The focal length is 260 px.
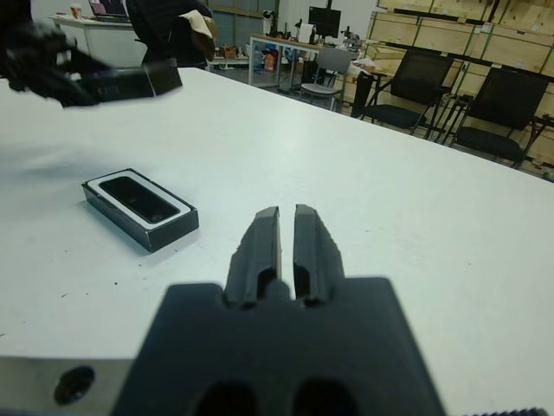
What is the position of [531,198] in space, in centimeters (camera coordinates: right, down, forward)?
(37.2, -3.6, 38.1)

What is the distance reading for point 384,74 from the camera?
232.0cm

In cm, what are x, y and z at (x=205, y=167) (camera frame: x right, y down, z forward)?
(-10.6, -7.2, 33.8)

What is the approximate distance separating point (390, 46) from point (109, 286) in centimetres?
303.1

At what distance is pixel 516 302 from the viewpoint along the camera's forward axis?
0.709 ft

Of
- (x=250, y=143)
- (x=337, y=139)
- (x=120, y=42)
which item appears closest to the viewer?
(x=250, y=143)

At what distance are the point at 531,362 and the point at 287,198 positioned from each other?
0.248 meters

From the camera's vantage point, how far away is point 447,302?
20.8 centimetres

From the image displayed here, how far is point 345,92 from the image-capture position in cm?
249.7

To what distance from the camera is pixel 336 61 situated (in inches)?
95.10

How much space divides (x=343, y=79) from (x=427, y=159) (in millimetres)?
2360

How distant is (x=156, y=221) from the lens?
0.209 metres

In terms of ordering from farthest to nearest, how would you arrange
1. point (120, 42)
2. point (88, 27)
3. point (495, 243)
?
point (120, 42), point (88, 27), point (495, 243)

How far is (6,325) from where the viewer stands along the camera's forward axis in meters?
0.148

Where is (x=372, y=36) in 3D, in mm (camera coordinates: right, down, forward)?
(849, -1817, 2501)

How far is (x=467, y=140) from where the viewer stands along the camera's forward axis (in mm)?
1853

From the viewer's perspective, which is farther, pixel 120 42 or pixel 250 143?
pixel 120 42

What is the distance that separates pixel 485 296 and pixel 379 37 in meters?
2.998

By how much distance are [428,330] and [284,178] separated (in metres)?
0.232

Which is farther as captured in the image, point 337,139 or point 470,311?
point 337,139

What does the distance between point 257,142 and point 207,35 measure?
201.4 cm

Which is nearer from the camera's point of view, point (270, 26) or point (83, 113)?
point (83, 113)

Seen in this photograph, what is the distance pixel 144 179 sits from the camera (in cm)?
25.6
